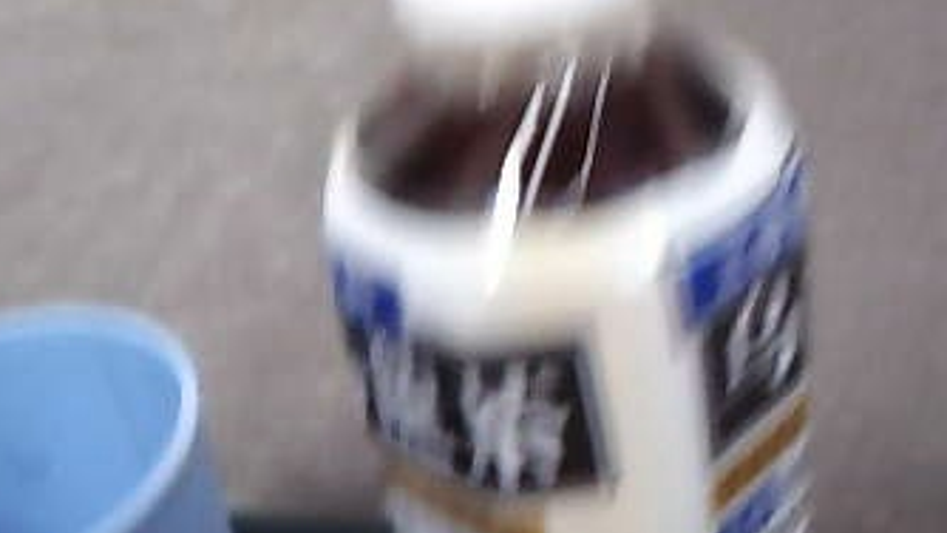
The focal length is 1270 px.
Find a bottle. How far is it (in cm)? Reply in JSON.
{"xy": [568, 194], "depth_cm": 14.3}
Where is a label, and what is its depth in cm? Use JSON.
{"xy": [588, 409], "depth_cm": 15.2}
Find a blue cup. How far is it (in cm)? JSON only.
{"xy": [7, 480], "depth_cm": 25.9}
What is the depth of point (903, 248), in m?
0.382
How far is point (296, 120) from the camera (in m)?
0.511
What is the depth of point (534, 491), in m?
0.161
